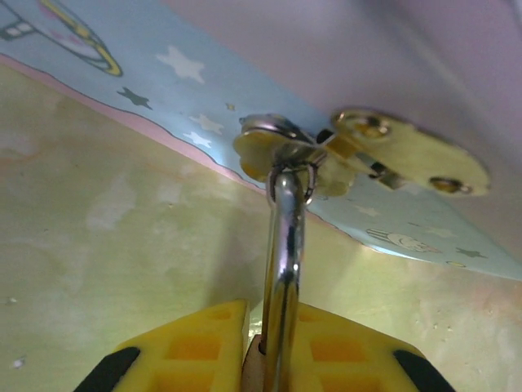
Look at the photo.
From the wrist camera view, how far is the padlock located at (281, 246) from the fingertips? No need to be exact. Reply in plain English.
It measures 4 cm.
